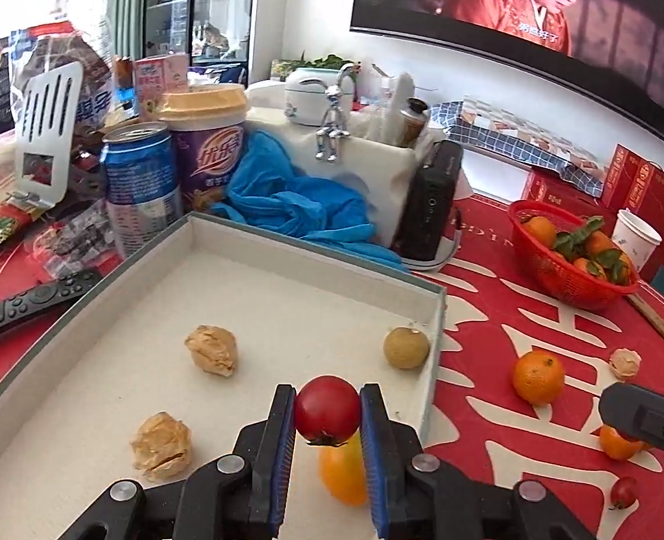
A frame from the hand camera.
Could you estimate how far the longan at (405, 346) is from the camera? ~203 mm
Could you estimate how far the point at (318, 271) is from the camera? ~260 mm
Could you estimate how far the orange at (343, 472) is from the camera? ~129 mm
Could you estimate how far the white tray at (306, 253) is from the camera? ~257 mm
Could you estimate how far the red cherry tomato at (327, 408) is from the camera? ~103 mm
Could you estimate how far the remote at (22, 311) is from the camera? ~189 mm
